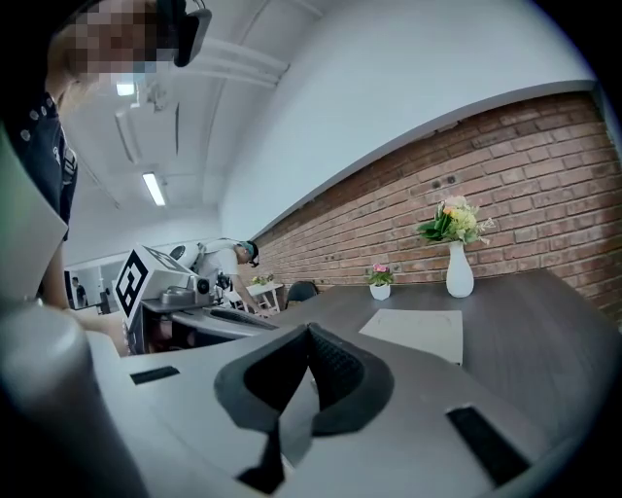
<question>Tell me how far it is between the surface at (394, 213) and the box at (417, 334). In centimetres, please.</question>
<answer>Best guess: 58.7 cm.</answer>
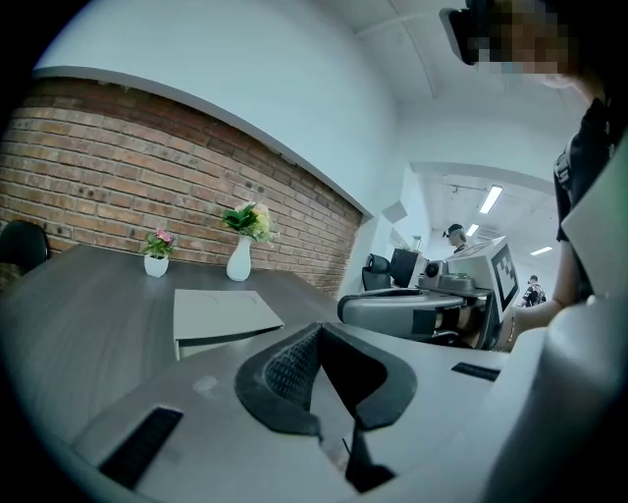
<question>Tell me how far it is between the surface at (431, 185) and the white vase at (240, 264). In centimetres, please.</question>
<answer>Best guess: 398.5 cm.</answer>
